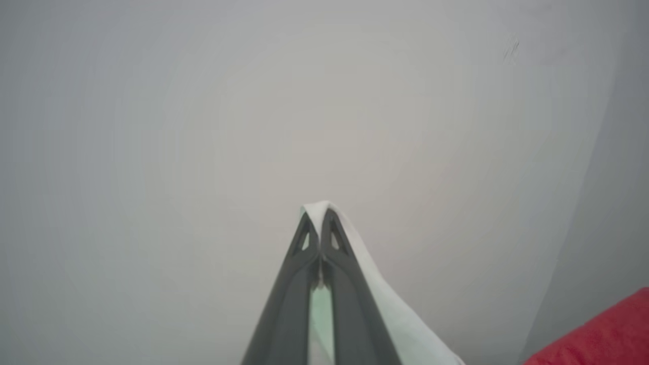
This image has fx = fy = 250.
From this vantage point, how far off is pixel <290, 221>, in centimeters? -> It's about 41.4 cm away.
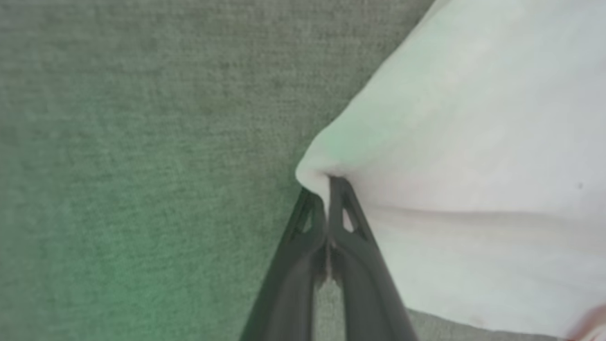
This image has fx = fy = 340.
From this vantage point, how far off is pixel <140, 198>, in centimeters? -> It's about 8.3 cm away.
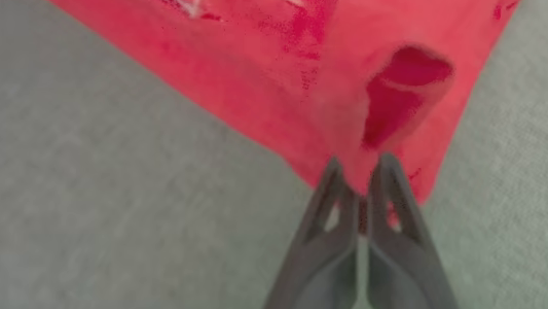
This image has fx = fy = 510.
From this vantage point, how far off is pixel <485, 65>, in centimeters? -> It's about 18.5 cm away.
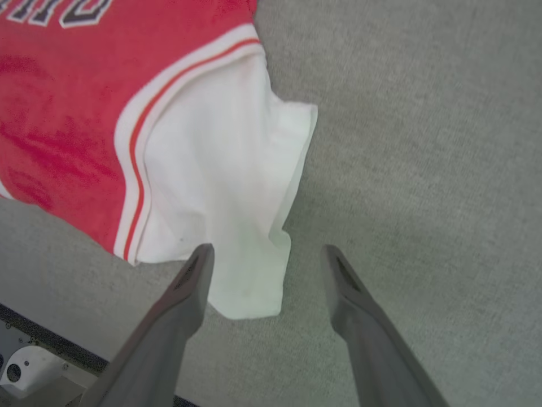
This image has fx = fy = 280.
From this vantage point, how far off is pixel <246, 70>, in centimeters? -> It's about 15.5 cm away.
